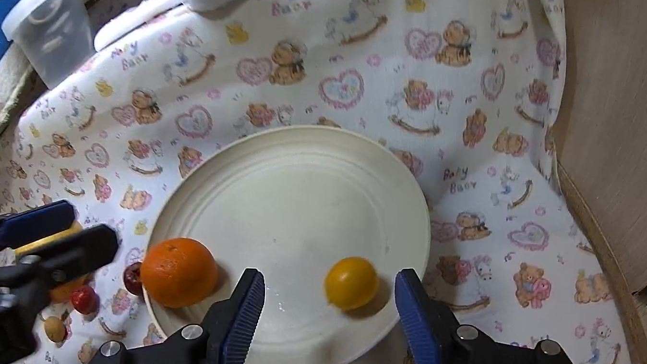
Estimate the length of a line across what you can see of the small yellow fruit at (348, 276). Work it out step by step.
True size ≈ 2.6 cm
Edge pixels: (343, 258), (358, 308)
Size in pixels = √((358 - 343)² + (308 - 258)²) = 52 px
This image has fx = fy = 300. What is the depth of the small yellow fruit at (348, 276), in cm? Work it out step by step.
Depth = focal length × true size / size in pixels = 300 × 2.6 / 52 = 15.0 cm
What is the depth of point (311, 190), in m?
0.218
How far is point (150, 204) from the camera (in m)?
0.252
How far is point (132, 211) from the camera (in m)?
0.251
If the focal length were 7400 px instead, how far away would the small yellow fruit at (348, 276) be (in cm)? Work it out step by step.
Depth = focal length × true size / size in pixels = 7400 × 2.6 / 52 = 370.0 cm
